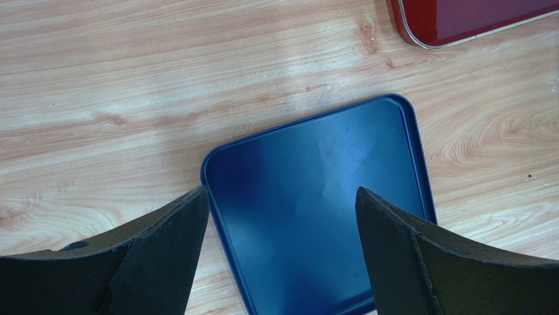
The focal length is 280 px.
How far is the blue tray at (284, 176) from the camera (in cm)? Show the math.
Physical size: about 19.2 cm
Opposite edges: (224, 248), (430, 187)
Apparent size = sqrt((430 - 224)^2 + (248 - 187)^2) = 215 px
Depth = focal length * physical size / apparent size = 280 * 19.2 / 215 = 25.0 cm
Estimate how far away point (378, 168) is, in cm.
25.4
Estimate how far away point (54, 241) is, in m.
0.212
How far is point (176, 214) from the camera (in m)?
0.104
